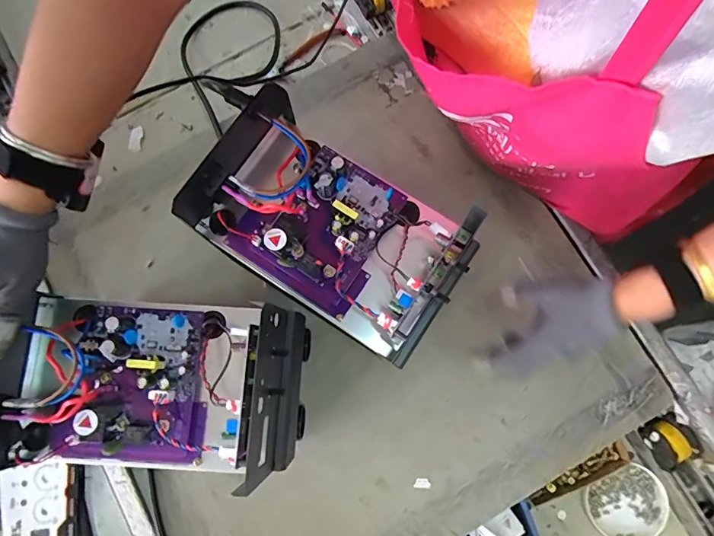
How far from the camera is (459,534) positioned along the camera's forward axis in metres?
0.506

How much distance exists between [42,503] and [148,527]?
4.74 inches

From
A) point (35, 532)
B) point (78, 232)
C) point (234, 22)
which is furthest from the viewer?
point (234, 22)

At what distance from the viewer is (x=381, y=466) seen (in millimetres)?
519

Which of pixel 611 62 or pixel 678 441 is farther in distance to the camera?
pixel 678 441

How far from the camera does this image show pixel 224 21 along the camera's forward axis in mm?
704

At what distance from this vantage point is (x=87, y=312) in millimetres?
417

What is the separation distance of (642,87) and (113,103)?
381 mm

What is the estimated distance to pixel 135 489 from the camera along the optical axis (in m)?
0.515

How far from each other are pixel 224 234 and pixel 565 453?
45.6cm

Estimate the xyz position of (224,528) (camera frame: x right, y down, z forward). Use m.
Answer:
(-0.151, 0.296, 0.508)

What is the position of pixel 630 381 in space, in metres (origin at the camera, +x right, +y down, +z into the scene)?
(0.325, 0.135, 0.530)

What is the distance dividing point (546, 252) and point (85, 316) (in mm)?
515

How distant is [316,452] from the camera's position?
0.529m

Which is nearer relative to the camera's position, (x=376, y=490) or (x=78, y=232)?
(x=376, y=490)

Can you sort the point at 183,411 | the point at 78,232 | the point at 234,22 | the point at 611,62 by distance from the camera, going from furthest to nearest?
the point at 234,22, the point at 78,232, the point at 183,411, the point at 611,62

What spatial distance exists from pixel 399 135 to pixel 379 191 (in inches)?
7.68

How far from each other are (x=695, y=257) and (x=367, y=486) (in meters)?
0.400

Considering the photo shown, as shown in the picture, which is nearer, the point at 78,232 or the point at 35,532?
the point at 35,532

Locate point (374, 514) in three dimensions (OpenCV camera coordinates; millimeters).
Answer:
(20, 280, 508)

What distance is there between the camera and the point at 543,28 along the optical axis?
10.50 inches

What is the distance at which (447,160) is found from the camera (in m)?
0.588

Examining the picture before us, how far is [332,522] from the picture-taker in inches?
20.19
